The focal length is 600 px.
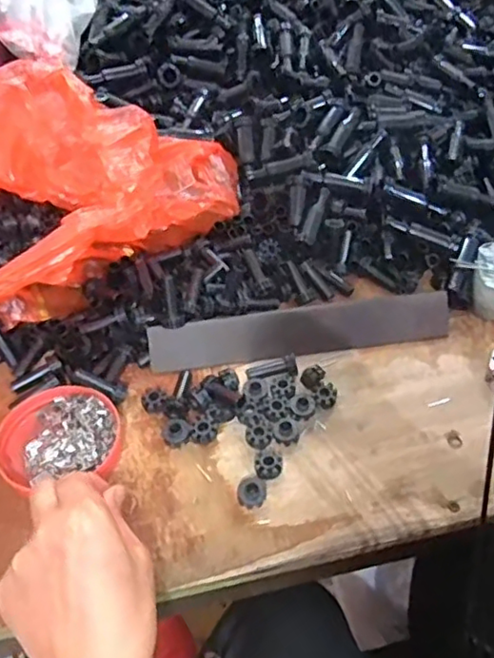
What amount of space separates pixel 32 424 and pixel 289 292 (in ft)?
0.733

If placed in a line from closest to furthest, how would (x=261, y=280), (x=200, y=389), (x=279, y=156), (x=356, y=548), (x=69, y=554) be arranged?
(x=69, y=554)
(x=356, y=548)
(x=200, y=389)
(x=261, y=280)
(x=279, y=156)

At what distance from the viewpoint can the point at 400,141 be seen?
1.903ft

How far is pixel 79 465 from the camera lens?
419 millimetres

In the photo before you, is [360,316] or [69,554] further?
[360,316]

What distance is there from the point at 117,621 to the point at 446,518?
21.3cm

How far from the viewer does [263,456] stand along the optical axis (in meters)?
0.416

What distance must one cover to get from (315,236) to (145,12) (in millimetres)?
382

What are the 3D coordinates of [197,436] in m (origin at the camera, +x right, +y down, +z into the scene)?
(-0.034, 0.076, 0.425)

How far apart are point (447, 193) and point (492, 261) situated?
8.0 cm

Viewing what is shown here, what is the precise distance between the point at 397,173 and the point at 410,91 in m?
0.146

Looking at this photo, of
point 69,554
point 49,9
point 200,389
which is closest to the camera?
point 69,554

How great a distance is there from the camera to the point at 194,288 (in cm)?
48.1

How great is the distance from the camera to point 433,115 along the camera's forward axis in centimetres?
60.2

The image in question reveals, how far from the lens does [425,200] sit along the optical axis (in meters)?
0.522

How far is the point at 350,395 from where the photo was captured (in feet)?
1.493

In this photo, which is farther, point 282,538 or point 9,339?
point 9,339

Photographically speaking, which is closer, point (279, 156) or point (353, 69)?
point (279, 156)

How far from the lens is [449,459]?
0.416 meters

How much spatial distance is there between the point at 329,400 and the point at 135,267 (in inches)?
7.60

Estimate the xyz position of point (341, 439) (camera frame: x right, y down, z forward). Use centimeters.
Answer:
(6.9, 8.1, 43.1)

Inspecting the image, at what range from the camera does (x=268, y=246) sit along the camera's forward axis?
0.519 metres

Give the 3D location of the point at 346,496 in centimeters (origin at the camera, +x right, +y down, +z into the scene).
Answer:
(6.8, 11.3, 39.9)
